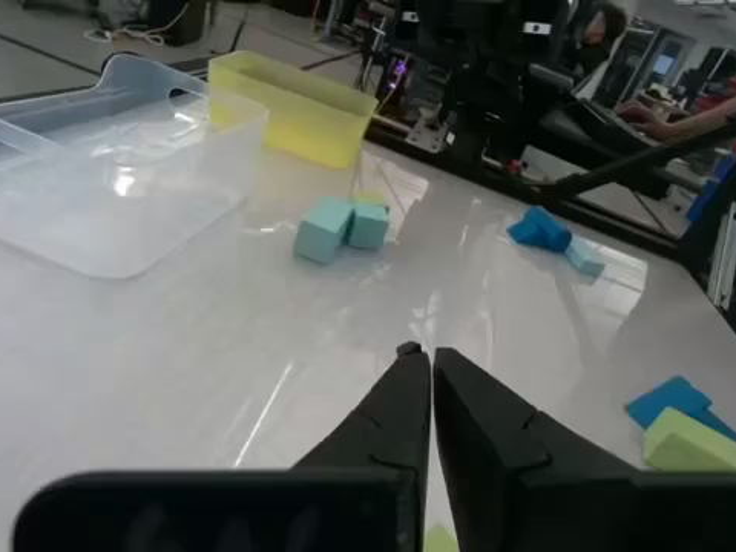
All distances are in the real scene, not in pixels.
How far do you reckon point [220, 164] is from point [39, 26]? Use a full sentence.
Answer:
Point [39, 26] lies at a distance from point [220, 164] of about 277.2cm.
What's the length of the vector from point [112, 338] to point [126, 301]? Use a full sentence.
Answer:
Point [112, 338] and point [126, 301] are 3.6cm apart.
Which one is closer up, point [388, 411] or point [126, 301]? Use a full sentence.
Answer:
When point [388, 411] and point [126, 301] are compared by distance to the camera, the closer is point [388, 411].
